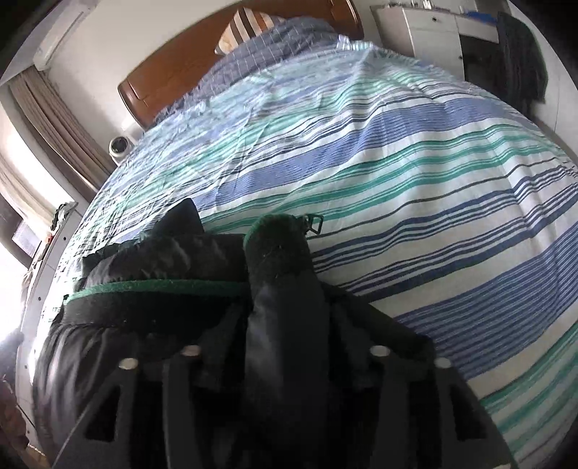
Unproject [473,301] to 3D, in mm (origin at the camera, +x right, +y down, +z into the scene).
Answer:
(106, 29, 89)

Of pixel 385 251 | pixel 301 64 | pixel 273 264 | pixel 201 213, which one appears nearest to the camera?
pixel 273 264

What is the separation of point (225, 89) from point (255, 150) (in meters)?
0.979

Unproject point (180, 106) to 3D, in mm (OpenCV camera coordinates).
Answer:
(-696, -964, 1150)

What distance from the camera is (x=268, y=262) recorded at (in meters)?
0.100

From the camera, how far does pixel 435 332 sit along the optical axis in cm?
9.3

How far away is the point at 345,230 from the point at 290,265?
3.05 inches

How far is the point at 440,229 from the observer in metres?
0.121

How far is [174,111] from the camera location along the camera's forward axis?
1163mm

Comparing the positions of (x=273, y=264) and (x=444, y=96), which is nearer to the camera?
(x=273, y=264)

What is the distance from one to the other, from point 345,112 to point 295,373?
0.939 feet

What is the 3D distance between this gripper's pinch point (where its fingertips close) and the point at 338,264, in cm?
4.8

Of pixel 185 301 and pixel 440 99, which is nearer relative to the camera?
pixel 185 301

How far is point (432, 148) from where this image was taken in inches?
6.03

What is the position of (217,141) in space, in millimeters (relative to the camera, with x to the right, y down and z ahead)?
(-137, -223, 404)

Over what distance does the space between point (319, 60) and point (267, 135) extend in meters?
0.645

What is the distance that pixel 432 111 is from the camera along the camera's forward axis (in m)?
0.172

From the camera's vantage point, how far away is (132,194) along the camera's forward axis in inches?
18.12

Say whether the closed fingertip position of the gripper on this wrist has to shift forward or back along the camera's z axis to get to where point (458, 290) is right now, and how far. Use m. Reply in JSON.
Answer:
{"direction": "back", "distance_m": 0.032}

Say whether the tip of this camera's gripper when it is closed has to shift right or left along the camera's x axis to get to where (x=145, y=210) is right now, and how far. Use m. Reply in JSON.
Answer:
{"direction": "left", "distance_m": 0.268}

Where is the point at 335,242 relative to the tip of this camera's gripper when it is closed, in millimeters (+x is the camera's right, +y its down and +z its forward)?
(36, -42, 28)

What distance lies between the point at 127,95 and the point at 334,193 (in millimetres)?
1986

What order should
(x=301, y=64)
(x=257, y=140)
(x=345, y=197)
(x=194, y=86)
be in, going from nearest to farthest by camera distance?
(x=345, y=197) < (x=257, y=140) < (x=301, y=64) < (x=194, y=86)

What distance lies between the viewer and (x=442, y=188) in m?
0.134

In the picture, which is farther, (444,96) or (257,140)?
(257,140)

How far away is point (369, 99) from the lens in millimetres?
231
